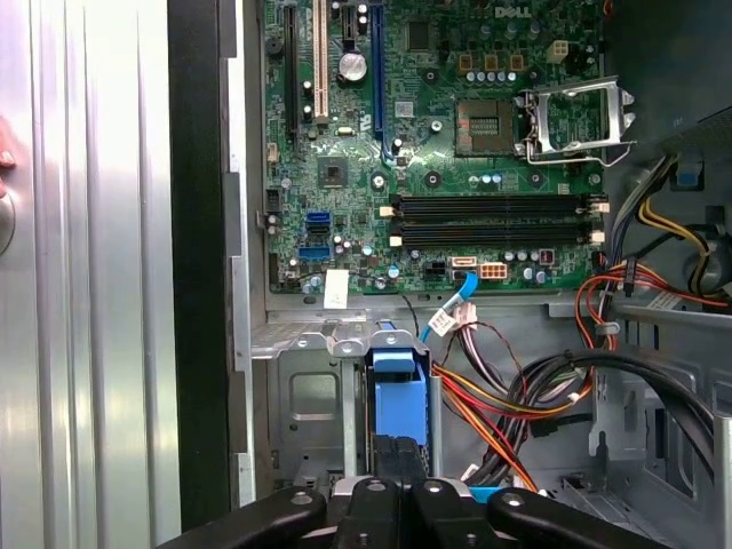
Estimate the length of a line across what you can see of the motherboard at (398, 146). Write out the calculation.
True size ≈ 22.4 cm
Endpoints: (265, 146), (587, 146)
Apparent size = 587 − 265 = 322 px
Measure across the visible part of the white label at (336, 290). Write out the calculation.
True size ≈ 2.3 cm
Endpoints: (336, 270), (336, 308)
Apparent size = 308 − 270 = 38 px
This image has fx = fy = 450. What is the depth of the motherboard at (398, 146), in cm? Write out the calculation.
Distance = focal length × true size / apparent size = 450 × 22.4 / 322 = 31.3 cm
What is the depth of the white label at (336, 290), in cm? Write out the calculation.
Distance = focal length × true size / apparent size = 450 × 2.3 / 38 = 27.2 cm
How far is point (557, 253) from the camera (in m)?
0.33
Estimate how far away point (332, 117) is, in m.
0.32
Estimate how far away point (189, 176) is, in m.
0.17
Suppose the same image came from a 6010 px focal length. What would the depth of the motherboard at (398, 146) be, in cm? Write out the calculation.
Distance = focal length × true size / apparent size = 6010 × 22.4 / 322 = 418.1 cm
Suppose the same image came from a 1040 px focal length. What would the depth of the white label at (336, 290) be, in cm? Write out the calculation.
Distance = focal length × true size / apparent size = 1040 × 2.3 / 38 = 62.9 cm
